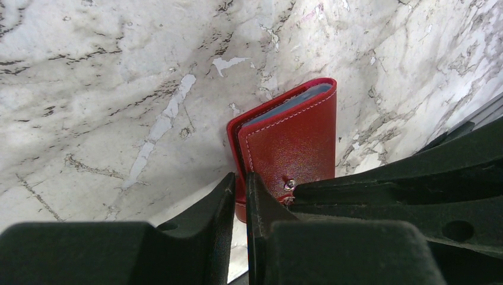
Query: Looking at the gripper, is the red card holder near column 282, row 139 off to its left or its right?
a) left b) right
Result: b
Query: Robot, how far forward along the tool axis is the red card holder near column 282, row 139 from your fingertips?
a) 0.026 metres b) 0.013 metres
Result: b
